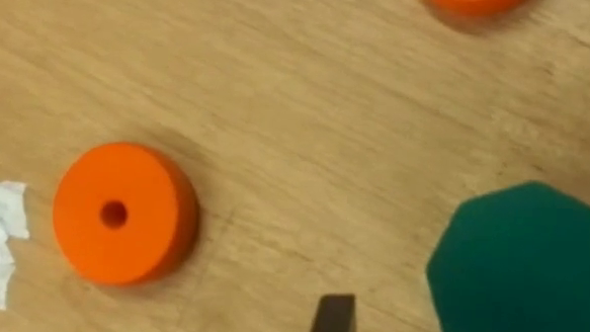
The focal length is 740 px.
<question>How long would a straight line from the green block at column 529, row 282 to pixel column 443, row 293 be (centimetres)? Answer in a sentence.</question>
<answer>Between the green block at column 529, row 282 and pixel column 443, row 293, the distance is 1.7 cm.</answer>
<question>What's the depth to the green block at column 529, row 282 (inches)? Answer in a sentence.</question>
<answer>The green block at column 529, row 282 appears at a camera distance of 5.2 in.</answer>
